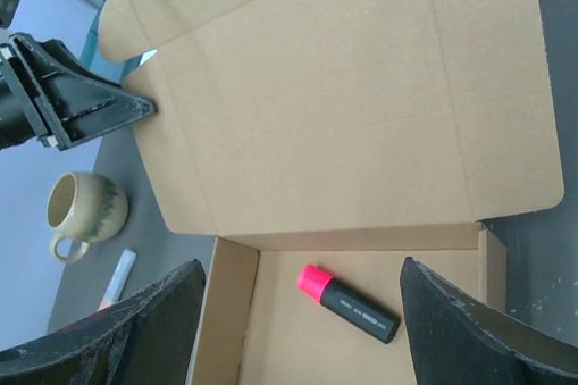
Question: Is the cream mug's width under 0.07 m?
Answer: No

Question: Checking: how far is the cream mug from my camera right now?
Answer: Roughly 0.607 m from the viewpoint.

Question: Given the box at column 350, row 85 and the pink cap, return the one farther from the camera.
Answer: The pink cap is further.

